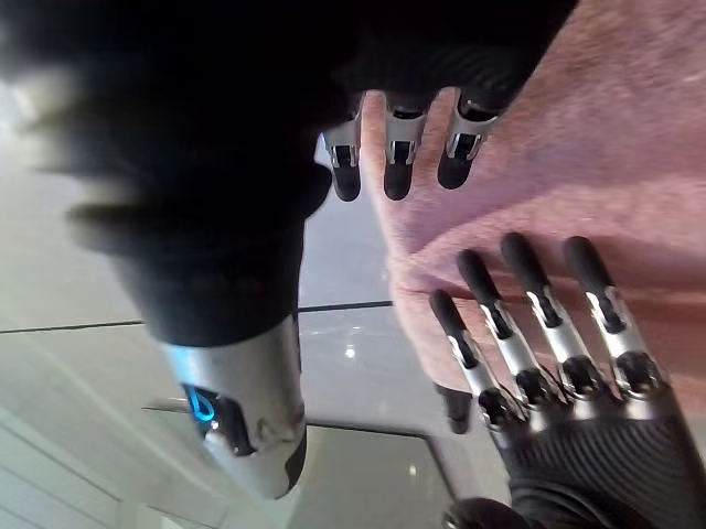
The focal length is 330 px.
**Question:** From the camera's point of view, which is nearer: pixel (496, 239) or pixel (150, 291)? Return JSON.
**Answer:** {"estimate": "pixel (150, 291)"}

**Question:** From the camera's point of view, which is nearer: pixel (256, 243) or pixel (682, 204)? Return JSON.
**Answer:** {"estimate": "pixel (256, 243)"}

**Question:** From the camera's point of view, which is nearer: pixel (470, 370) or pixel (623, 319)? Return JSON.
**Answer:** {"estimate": "pixel (623, 319)"}

